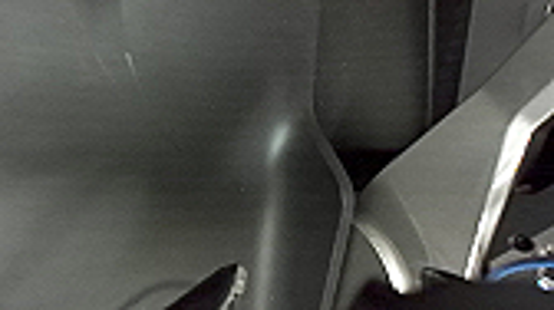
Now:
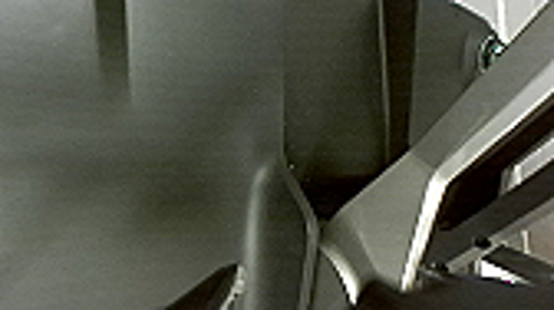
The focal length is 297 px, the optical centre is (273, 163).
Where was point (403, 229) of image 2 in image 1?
[473, 203]
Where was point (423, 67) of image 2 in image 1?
[482, 19]
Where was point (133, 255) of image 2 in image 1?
[119, 219]
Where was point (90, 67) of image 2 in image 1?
out of view
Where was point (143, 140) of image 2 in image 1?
[134, 67]
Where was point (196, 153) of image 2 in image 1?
[203, 93]
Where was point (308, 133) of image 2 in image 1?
[340, 90]
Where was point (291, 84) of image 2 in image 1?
[324, 26]
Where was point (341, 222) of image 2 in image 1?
[383, 194]
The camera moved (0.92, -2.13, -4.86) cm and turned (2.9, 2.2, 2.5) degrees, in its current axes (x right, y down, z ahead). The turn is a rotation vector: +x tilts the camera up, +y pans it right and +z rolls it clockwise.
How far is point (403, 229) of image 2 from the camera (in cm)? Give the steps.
Match in image 1: (473, 203)
Lens distortion: small
Corrected for the turn = (473, 203) rotated by (-2.9, -2.2, -2.5) degrees = (460, 209)
Parallax in x = 460 - 403 = 57 px
Pixels from centre = 460 - 273 = 187 px
Depth = (focal length * move right - pixels from centre * move ahead) / parallax = (297 * 0.92 - 187 * (-4.86)) / 57 = (273.24 - (-908.82)) / 57 = 1182.06 / 57 = 20.7 cm
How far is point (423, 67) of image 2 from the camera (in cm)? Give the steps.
Match in image 1: (482, 19)
Lens distortion: small
Corrected for the turn = (482, 19) rotated by (-2.9, -2.2, -2.5) degrees = (455, 32)
Parallax in y = 32 - 67 = -35 px
Pixels from centre = 32 - 163 = -131 px
Depth = (focal length * move down - pixels from centre * move ahead) / parallax = (297 * (-2.13) - (-131) * (-4.86)) / (-35) = (-632.61 - 636.66) / (-35) = -1269.27 / (-35) = 36.3 cm
